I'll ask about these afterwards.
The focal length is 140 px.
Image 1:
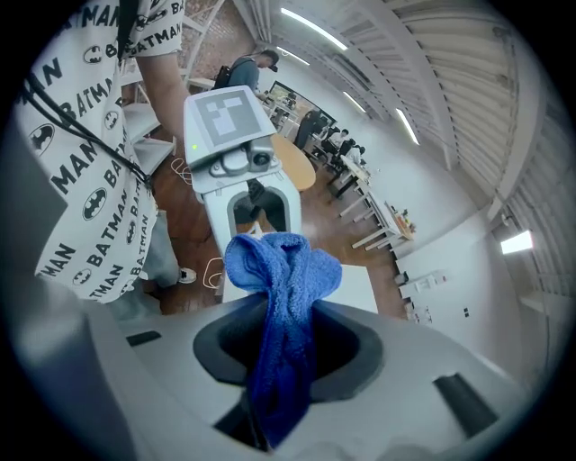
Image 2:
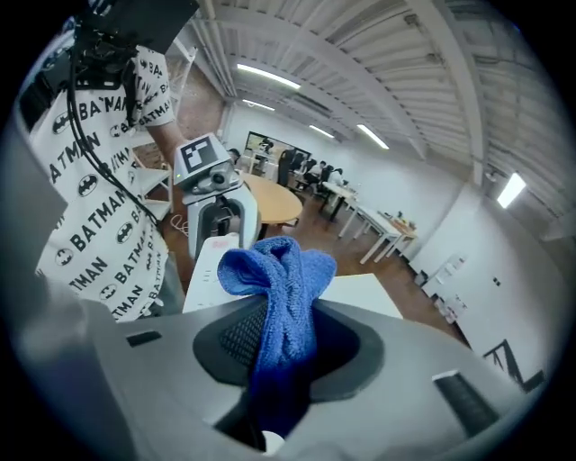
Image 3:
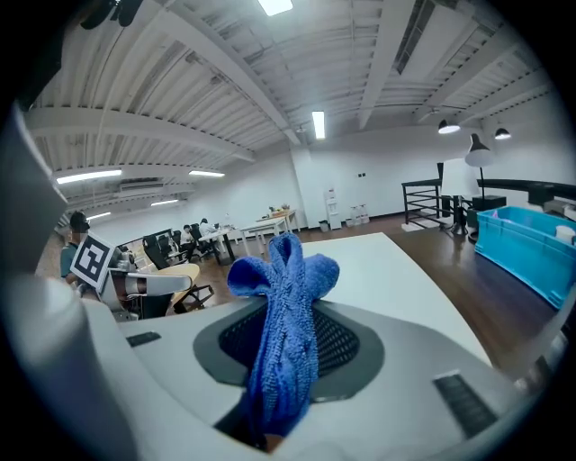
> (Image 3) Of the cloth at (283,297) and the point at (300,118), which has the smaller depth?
the cloth at (283,297)
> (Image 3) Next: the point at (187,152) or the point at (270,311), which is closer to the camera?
It looks like the point at (270,311) is nearer.
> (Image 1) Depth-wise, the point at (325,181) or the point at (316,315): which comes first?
I'd say the point at (316,315).
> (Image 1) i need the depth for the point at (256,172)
I'd say 14.1 cm.
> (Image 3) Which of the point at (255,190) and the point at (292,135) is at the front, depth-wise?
The point at (292,135) is nearer the lens.
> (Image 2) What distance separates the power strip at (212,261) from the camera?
Approximately 15.2 cm.
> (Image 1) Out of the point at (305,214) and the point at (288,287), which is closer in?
That's the point at (288,287).
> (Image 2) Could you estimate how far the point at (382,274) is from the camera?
It's roughly 219.0 cm from the lens.
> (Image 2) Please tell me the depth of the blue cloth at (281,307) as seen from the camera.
Around 8.3 cm.
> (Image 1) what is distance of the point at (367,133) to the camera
Roughly 425.5 cm from the viewpoint.
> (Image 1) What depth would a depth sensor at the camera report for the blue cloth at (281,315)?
8.6 cm.
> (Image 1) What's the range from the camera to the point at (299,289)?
Maybe 9.3 cm.
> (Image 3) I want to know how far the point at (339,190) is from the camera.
Roughly 378.9 cm from the viewpoint.
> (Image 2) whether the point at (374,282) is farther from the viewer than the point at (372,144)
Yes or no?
No.
